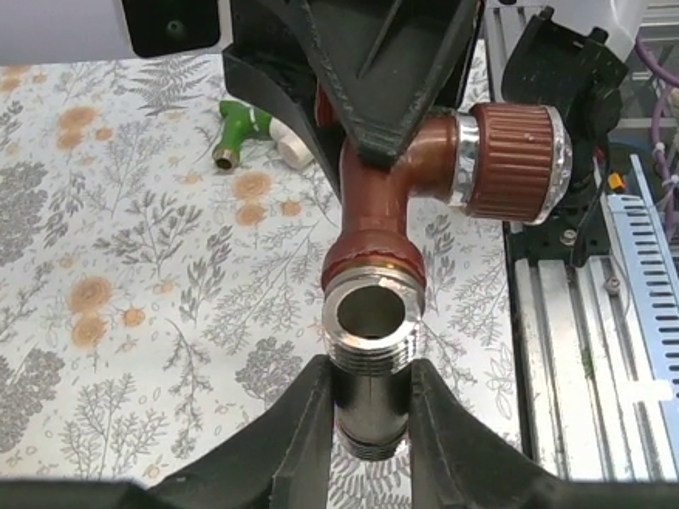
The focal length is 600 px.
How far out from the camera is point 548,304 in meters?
0.471

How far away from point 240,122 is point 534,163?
0.506 m

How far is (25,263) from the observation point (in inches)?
23.03

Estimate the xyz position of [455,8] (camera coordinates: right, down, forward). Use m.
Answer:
(0.039, -0.081, 0.202)

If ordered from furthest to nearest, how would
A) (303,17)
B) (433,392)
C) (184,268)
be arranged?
(184,268) → (303,17) → (433,392)

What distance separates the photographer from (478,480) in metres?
0.074

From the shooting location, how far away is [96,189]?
64.2 centimetres

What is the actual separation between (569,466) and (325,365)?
318 mm

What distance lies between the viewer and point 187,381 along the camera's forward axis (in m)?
0.474

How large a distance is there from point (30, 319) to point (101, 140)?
0.242 m

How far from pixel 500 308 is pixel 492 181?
314mm

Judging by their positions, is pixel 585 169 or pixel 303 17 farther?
pixel 585 169

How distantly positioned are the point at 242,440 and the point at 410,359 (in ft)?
0.187

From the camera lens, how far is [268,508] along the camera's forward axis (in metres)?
0.068

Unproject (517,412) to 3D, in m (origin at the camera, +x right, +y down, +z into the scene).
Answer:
(0.128, 0.113, 0.417)

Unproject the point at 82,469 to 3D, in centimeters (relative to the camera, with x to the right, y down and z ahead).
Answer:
(-18.5, 15.6, 43.7)

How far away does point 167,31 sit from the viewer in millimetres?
276

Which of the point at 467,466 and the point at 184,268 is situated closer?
the point at 467,466

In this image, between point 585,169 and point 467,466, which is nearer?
point 467,466

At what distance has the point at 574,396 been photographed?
417 millimetres

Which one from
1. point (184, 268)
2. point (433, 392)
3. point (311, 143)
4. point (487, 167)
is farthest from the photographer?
point (184, 268)

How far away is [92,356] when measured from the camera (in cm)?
50.2

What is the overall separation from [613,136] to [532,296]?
221mm
